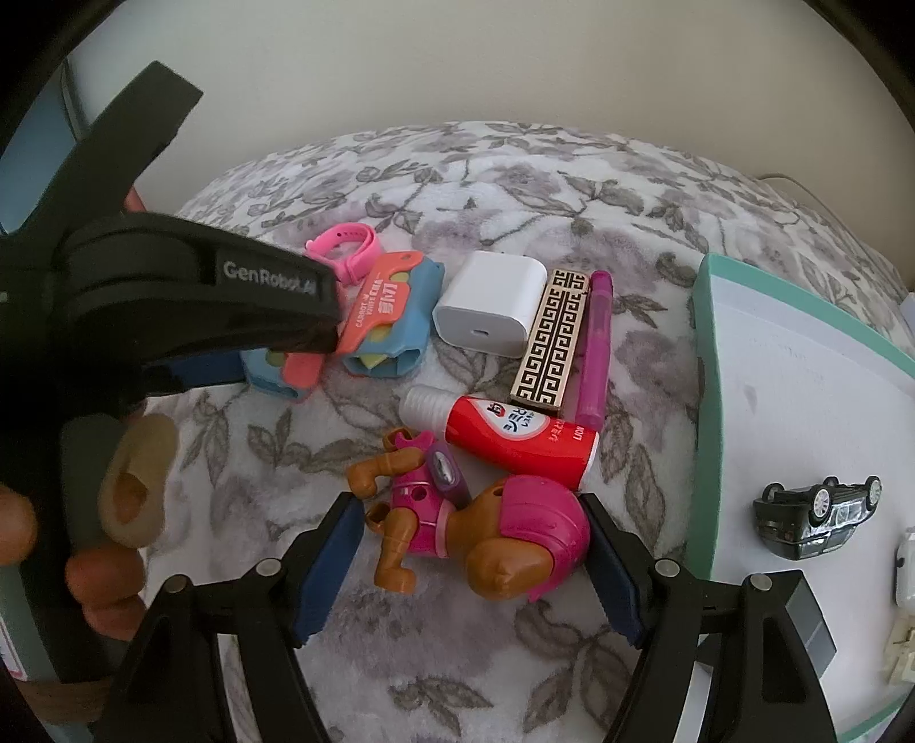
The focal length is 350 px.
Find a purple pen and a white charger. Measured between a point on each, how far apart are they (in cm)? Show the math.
Purple pen: pixel (595, 349), depth: about 13.6 cm
White charger: pixel (489, 303), depth: about 14.2 cm
Difference in the image plane: about 4.7 cm
Depth difference = 14.2 - 13.6 = 0.6 cm
Straight-line distance = sqrt(difference in the image plane^2 + depth difference^2) = sqrt(4.7^2 + 0.6^2) = 4.7 cm
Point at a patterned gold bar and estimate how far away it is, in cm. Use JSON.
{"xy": [552, 338], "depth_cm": 14.3}
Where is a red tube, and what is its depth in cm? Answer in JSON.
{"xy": [515, 435], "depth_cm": 11.8}
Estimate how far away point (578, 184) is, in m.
0.23
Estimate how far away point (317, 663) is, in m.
0.10
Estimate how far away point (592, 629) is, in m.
0.10
